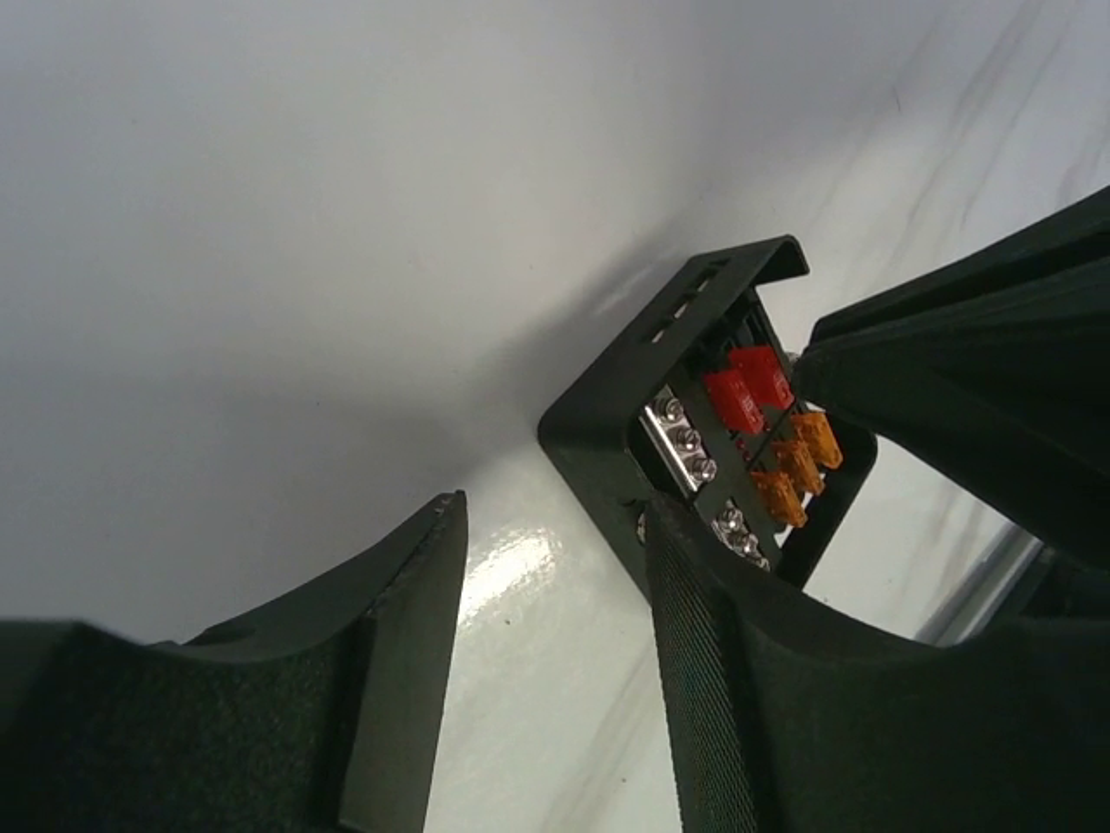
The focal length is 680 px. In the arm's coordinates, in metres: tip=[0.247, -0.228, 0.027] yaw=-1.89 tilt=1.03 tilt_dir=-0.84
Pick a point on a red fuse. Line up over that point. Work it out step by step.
Red fuse: pixel (731, 398)
Going straight down, the gripper lands at: (474, 490)
Gap right in the image ≈ 0.058 m
Gap up in the image ≈ 0.022 m
Image right, in the arm's axes = (cos(yaw), sin(yaw)) = (cos(-1.89), sin(-1.89)) = (-0.314, -0.949)
Image up, in the arm's axes = (-sin(yaw), cos(yaw)) = (0.949, -0.314)
Move = gap right × image right + gap up × image up = 0.058 × (-0.314, -0.949) + 0.022 × (0.949, -0.314) = (0.003, -0.062) m
Target = tip + move = (0.247, -0.228) + (0.003, -0.062) = (0.250, -0.290) m
Length of the move = √(0.003² + (-0.062)²) = 0.062 m
Lined up before the move (within 0.02 m)? 0.062 ≥ 0.02, so no
